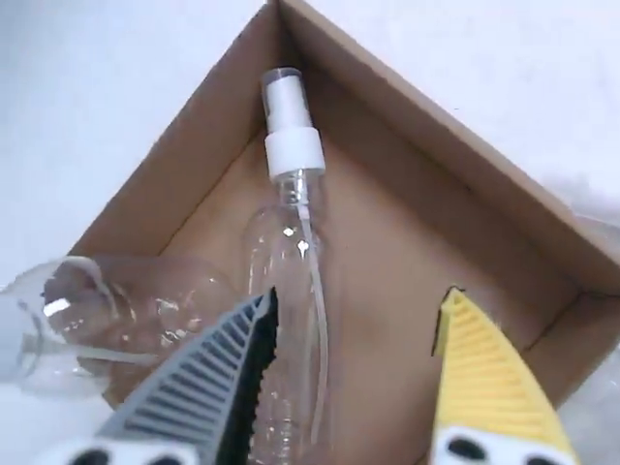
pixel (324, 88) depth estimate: 21.6 cm
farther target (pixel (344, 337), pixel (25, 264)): pixel (25, 264)
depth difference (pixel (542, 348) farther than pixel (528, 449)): 10.7 cm
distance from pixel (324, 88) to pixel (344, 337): 12.2 cm
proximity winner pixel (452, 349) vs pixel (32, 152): pixel (452, 349)
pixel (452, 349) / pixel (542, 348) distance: 10.2 cm
